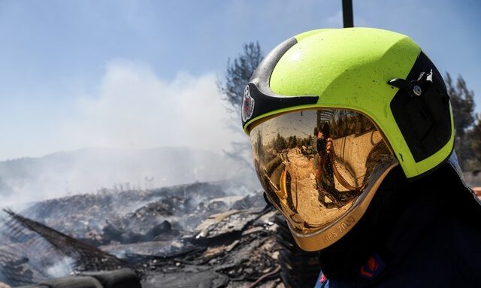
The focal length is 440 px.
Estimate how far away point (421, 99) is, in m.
0.544
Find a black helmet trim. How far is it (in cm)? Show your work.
Location: (422, 109)
Edges: (420, 52), (426, 157)
Apparent size = sqrt((426 - 420)^2 + (157 - 52)^2) = 105 px
Real size: about 13.2 cm
Depth = focal length * real size / apparent size = 440 * 13.2 / 105 = 55.3 cm
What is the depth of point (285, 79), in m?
0.593
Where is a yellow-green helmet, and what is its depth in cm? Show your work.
Location: (337, 94)
Edges: (254, 157), (437, 71)
Apparent size = sqrt((437 - 254)^2 + (157 - 71)^2) = 202 px
Real size: about 26.0 cm
Depth = focal length * real size / apparent size = 440 * 26.0 / 202 = 56.6 cm
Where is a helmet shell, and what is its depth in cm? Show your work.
Location: (359, 85)
Edges: (288, 47), (452, 133)
Apparent size = sqrt((452 - 288)^2 + (133 - 47)^2) = 185 px
Real size: about 23.8 cm
Depth = focal length * real size / apparent size = 440 * 23.8 / 185 = 56.6 cm
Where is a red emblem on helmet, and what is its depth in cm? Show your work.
Location: (247, 104)
Edges: (246, 120), (247, 85)
Apparent size = sqrt((247 - 246)^2 + (120 - 85)^2) = 35 px
Real size: about 5.1 cm
Depth = focal length * real size / apparent size = 440 * 5.1 / 35 = 64.1 cm
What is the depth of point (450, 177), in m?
0.531
